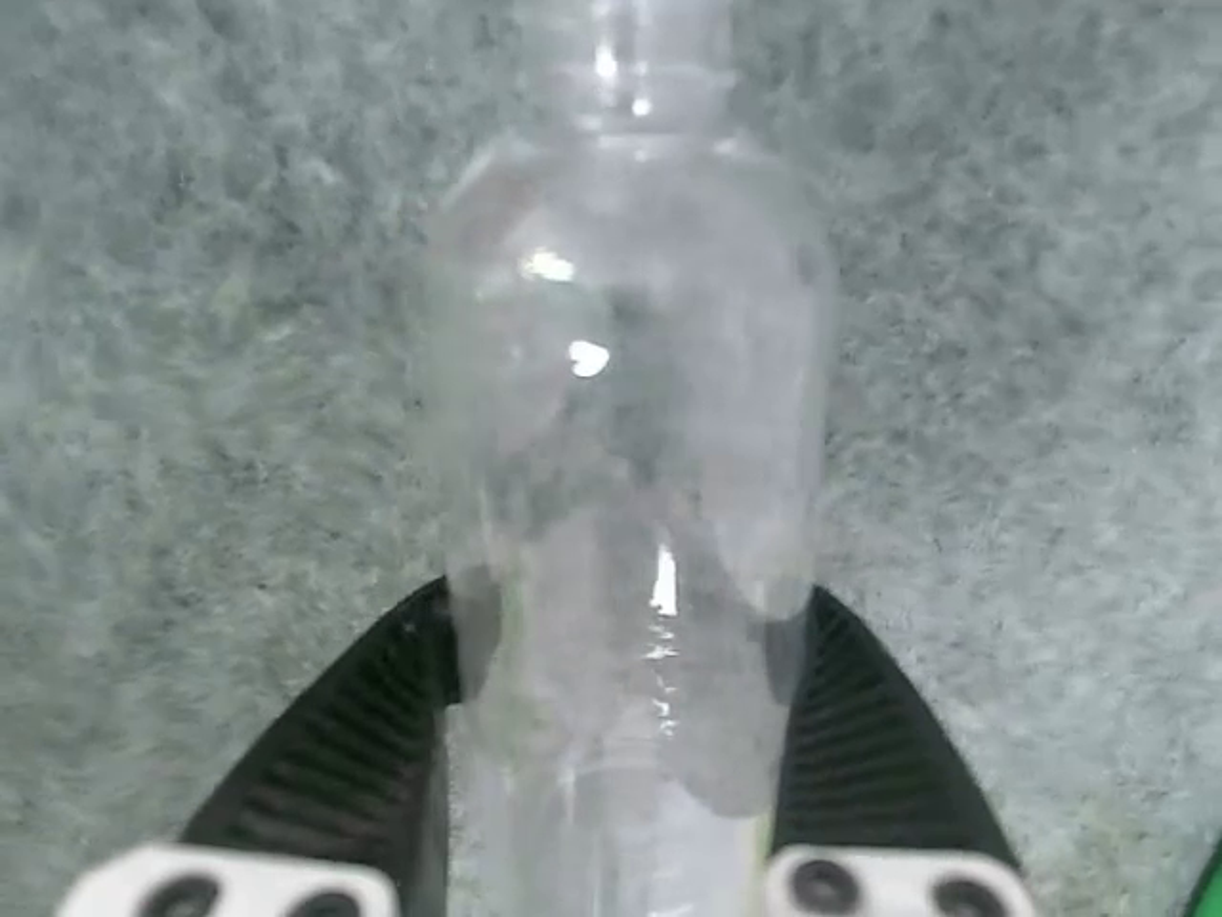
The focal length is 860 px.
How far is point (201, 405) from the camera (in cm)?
13.6
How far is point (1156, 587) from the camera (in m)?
0.178
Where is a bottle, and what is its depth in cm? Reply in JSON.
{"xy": [634, 272], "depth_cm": 12.8}
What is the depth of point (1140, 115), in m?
0.146
